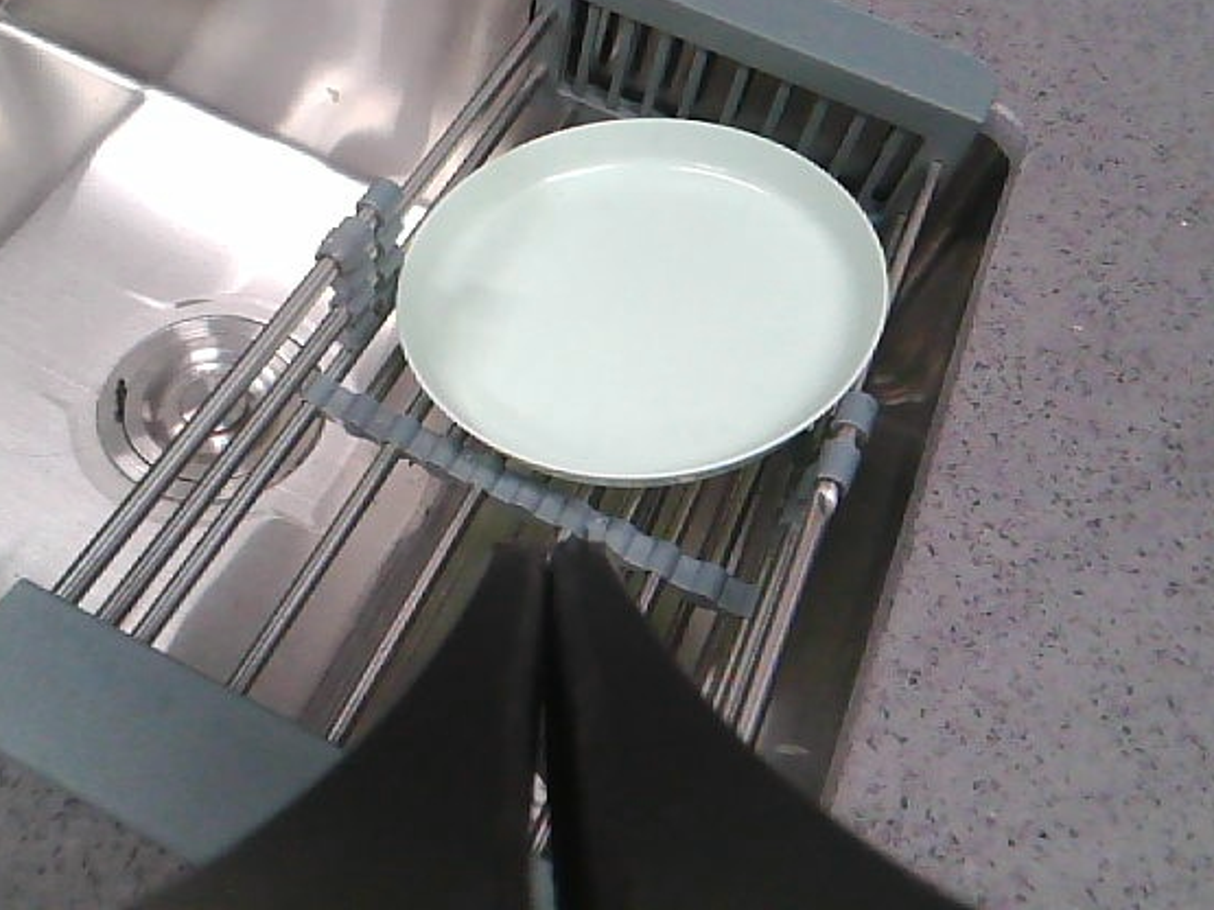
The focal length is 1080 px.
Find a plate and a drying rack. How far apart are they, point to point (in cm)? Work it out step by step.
Plate: pixel (637, 298), depth ~ 42.7 cm
Drying rack: pixel (644, 25), depth ~ 46.4 cm
Difference in the image plane ~ 11.9 cm
Depth difference = 46.4 - 42.7 = 3.7 cm
Distance = sqrt(difference in the image plane**2 + depth difference**2) = sqrt(11.9**2 + 3.7**2) = 12.5 cm
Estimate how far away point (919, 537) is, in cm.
31.8
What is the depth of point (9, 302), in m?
0.57
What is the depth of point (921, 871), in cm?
26.3
